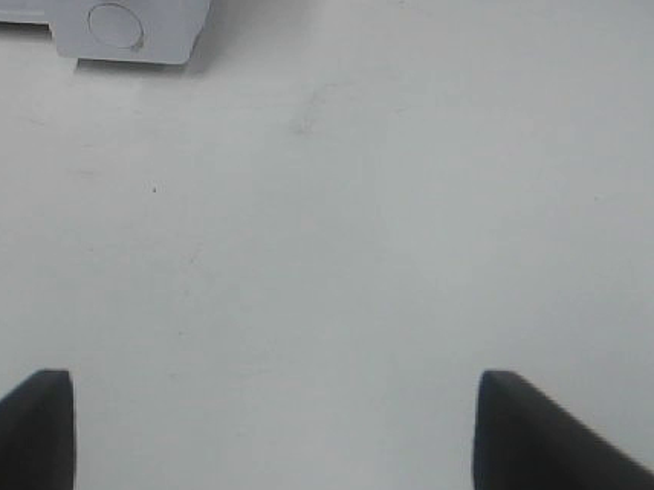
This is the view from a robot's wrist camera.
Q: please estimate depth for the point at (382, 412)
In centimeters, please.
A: ~38.2 cm
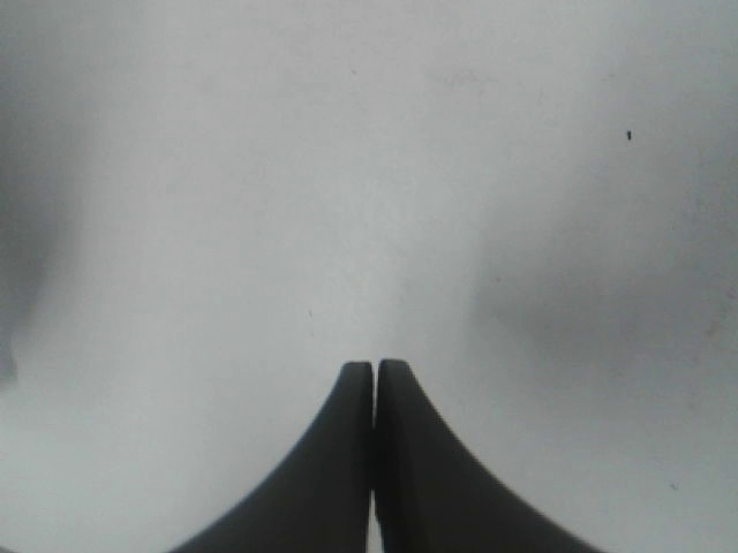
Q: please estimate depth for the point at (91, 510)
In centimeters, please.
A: ~23.5 cm
